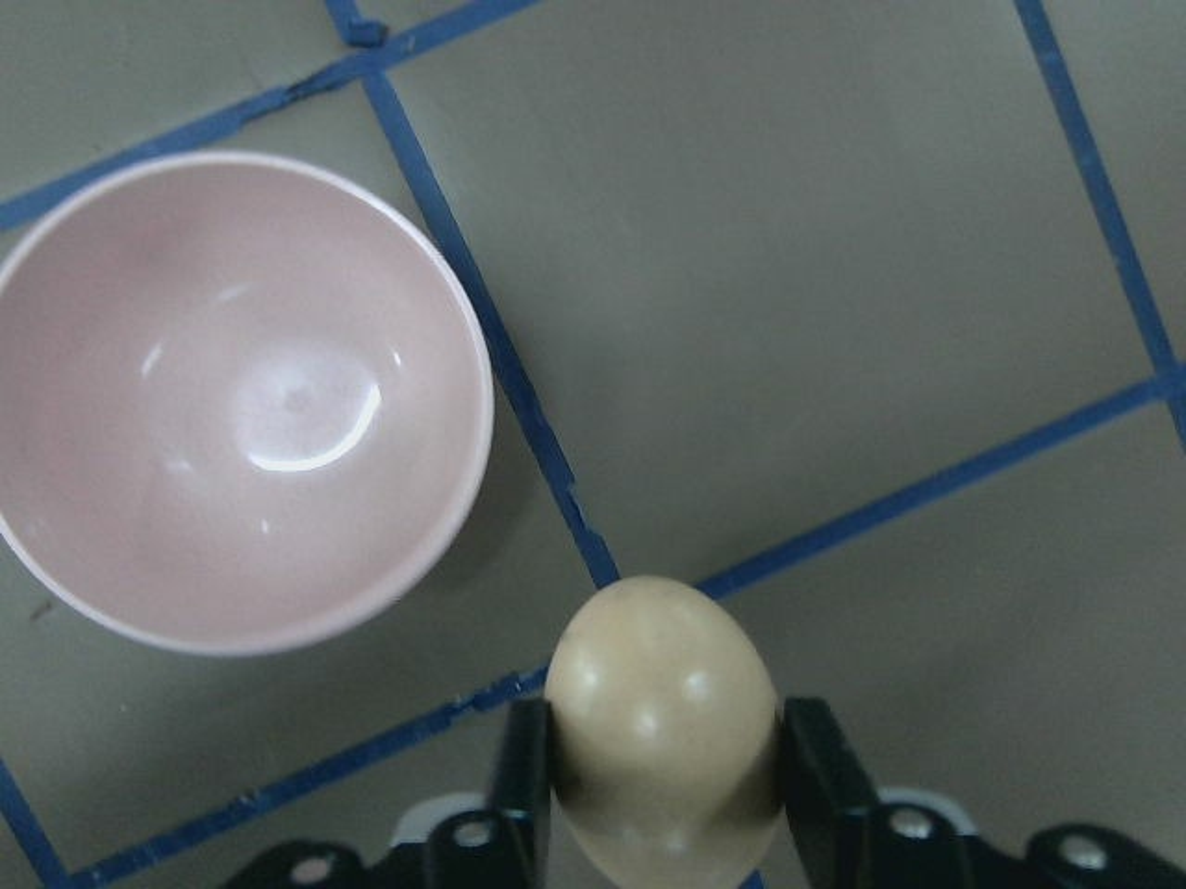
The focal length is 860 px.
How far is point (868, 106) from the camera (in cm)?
32.5
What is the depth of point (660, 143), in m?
0.32
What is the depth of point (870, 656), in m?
0.34
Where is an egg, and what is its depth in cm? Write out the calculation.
Location: (660, 695)
Edge pixels: (555, 732), (777, 732)
Size in the image = 777 − 555 = 222 px
Actual size ≈ 3.9 cm
Depth = focal length × actual size / size in the image = 860 × 3.9 / 222 = 15.1 cm
